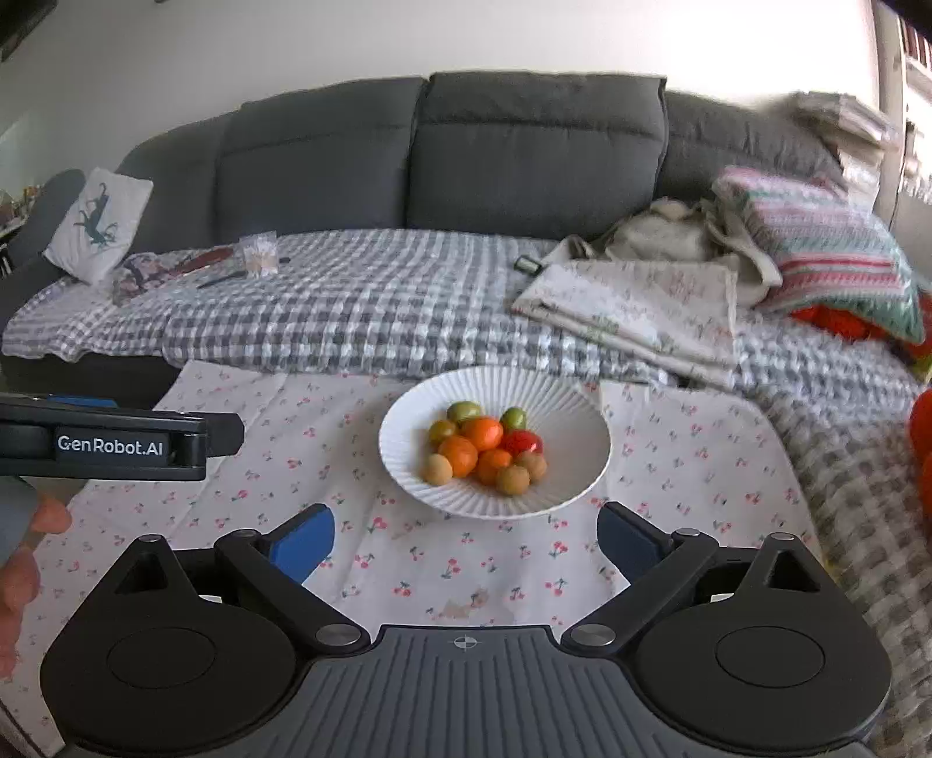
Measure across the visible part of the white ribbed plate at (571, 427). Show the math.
Physical size: about 21.1 cm
Edge pixels: (379, 442), (610, 442)
Size in the image = 610 - 379 = 231 px
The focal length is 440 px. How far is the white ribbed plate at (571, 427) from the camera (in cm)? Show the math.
Depth = focal length * physical size / size in the image = 440 * 21.1 / 231 = 40.2 cm
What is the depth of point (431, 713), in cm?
4.2
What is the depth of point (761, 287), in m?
0.54
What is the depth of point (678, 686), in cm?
4.2
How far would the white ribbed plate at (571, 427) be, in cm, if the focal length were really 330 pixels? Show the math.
Depth = focal length * physical size / size in the image = 330 * 21.1 / 231 = 30.1 cm
